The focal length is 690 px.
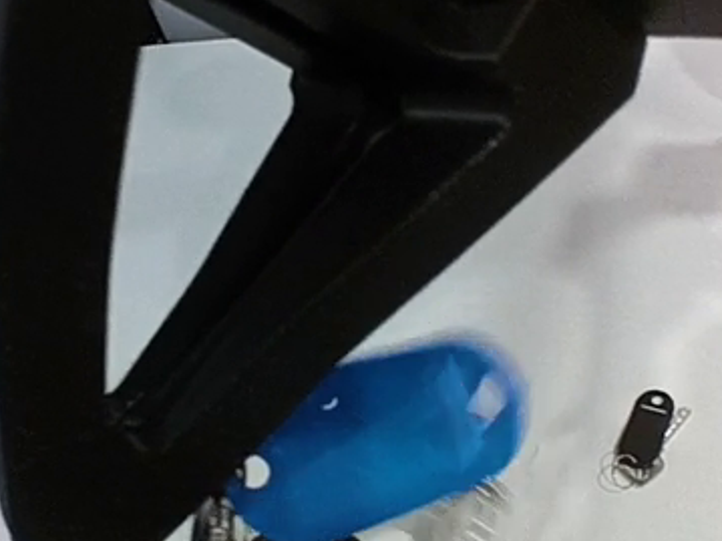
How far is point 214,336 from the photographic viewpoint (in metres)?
0.070

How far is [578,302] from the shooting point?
409 mm

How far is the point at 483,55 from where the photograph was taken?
61 mm

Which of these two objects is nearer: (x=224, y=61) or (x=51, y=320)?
(x=51, y=320)

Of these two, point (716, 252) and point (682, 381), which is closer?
point (682, 381)

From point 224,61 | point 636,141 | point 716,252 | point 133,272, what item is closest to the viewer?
point 716,252

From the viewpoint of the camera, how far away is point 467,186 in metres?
0.067

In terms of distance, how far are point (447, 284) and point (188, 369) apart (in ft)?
1.246

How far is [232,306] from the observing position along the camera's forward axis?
0.072 meters

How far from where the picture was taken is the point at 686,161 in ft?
1.490

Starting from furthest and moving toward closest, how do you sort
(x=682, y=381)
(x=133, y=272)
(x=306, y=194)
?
(x=133, y=272), (x=682, y=381), (x=306, y=194)

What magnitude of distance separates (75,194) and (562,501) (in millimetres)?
338

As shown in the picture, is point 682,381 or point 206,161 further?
point 206,161

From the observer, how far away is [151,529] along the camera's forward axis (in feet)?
0.220

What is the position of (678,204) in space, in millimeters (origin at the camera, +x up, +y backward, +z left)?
(40, -434, -216)

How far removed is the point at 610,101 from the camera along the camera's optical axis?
7.0 centimetres

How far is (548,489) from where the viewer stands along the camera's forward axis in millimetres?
342

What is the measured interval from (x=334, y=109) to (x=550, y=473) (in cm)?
31.2

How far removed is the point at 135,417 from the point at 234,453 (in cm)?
1.1

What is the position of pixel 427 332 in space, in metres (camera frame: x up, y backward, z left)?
(-0.038, -0.424, -0.041)

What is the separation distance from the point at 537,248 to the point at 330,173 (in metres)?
0.384

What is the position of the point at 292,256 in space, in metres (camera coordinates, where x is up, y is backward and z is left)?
(0.001, -0.071, 0.007)
